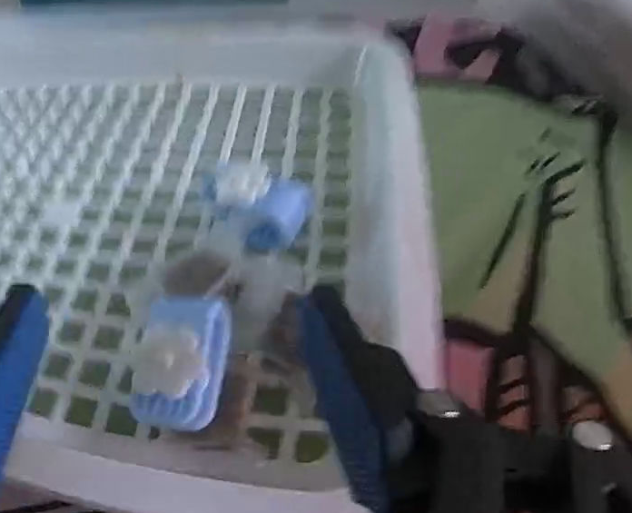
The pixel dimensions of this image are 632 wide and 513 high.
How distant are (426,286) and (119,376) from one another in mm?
109

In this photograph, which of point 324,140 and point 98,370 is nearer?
point 98,370

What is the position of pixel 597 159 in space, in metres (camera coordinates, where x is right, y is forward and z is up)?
(0.153, 0.268, 0.043)

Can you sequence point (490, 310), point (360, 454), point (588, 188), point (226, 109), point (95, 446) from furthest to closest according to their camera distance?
point (226, 109)
point (588, 188)
point (490, 310)
point (95, 446)
point (360, 454)

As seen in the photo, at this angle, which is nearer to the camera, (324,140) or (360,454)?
(360,454)

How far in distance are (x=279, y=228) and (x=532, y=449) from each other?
14.2cm

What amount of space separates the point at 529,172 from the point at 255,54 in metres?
0.161

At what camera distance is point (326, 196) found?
245 millimetres

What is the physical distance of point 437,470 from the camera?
74 mm

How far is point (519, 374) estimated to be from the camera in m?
0.198

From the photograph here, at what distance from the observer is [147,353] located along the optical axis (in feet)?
0.475

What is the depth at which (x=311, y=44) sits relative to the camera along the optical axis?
0.289 meters

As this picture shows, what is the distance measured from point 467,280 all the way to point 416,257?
45mm

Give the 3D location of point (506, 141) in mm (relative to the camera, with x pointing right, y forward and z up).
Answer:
(103, 280, 56)

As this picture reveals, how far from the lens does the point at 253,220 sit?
20.9cm

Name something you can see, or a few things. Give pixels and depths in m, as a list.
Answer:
- brown packets (244, 400): 0.167 m
- blue clip (181, 369): 0.143 m

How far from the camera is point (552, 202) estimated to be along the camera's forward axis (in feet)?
0.821

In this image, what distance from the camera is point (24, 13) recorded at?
0.417 metres
